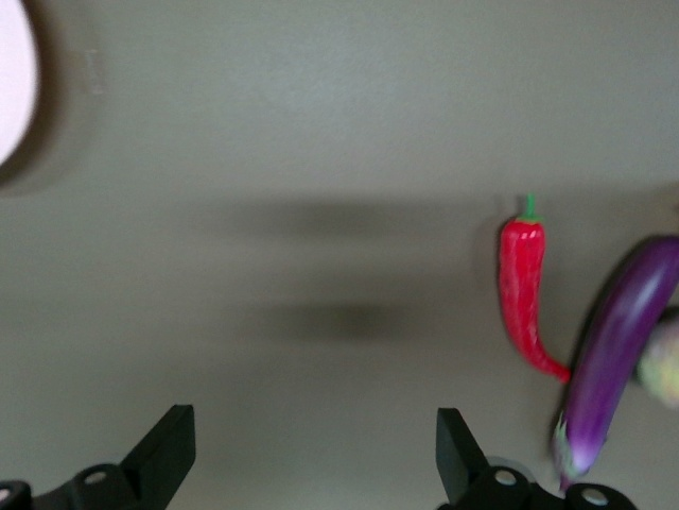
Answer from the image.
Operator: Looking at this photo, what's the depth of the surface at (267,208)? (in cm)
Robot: 32 centimeters.
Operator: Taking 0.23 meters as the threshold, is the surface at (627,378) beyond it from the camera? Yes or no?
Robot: Yes.
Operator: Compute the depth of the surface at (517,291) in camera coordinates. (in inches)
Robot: 13 inches.
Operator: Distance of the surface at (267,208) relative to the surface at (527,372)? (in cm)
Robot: 27 centimeters.
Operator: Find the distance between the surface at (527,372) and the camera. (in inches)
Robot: 14 inches.
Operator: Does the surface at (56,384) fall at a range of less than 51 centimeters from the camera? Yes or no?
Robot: Yes.
